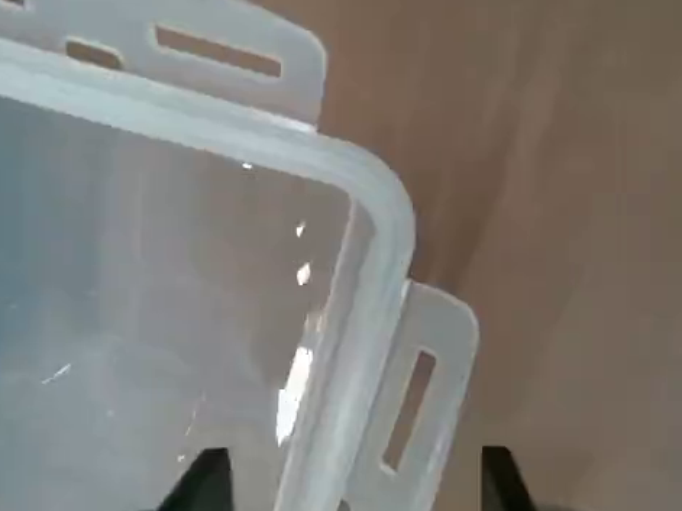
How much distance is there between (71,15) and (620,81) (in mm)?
227

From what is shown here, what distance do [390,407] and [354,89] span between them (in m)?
0.134

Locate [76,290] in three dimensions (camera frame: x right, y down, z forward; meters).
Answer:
(-0.124, 0.016, 0.274)

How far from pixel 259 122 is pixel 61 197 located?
5.93 inches

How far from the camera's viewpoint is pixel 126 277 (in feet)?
0.896

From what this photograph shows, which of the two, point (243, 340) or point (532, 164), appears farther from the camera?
point (243, 340)

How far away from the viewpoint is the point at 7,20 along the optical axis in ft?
0.703

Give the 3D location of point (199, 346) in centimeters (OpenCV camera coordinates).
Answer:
(-7.1, 4.6, 28.9)

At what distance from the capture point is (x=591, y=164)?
0.257 m

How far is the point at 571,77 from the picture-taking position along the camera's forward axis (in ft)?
0.789

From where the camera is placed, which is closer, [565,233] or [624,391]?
[565,233]

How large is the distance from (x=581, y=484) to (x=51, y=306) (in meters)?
0.321

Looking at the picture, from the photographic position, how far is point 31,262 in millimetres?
268

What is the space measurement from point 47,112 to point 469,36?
17.8 centimetres

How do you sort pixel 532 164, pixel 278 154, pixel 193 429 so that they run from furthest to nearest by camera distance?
pixel 193 429 > pixel 532 164 > pixel 278 154

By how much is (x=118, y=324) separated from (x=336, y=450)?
154 millimetres

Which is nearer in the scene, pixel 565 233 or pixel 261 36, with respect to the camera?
pixel 261 36

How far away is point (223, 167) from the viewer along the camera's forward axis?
25.4 cm

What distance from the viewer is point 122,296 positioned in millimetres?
276

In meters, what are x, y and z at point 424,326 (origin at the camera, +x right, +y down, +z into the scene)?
(0.027, 0.023, 0.177)

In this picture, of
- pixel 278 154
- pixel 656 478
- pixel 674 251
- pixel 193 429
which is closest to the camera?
pixel 278 154

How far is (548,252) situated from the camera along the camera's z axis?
10.81 inches

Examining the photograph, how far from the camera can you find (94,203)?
258 millimetres
